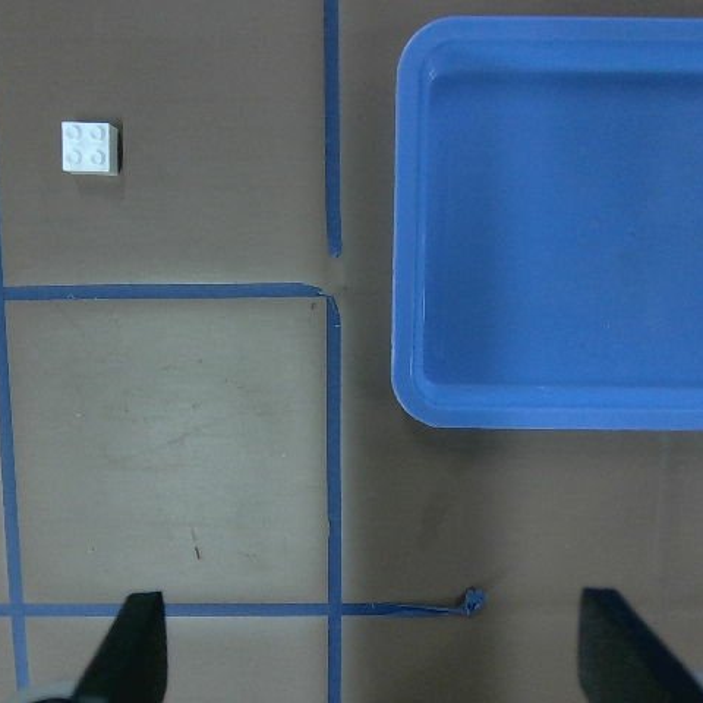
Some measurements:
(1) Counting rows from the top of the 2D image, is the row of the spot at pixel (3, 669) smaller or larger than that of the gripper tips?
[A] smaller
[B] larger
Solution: [B] larger
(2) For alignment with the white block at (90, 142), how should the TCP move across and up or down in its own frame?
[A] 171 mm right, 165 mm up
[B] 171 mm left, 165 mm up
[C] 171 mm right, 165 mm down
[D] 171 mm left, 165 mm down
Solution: [B] 171 mm left, 165 mm up
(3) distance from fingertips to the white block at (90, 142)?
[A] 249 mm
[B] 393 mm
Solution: [B] 393 mm
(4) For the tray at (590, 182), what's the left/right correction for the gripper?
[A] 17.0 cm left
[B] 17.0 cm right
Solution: [B] 17.0 cm right
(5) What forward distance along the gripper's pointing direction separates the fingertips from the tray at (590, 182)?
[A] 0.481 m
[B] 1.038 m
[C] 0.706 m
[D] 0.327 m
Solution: [D] 0.327 m
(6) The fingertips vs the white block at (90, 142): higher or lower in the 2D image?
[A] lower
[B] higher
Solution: [A] lower
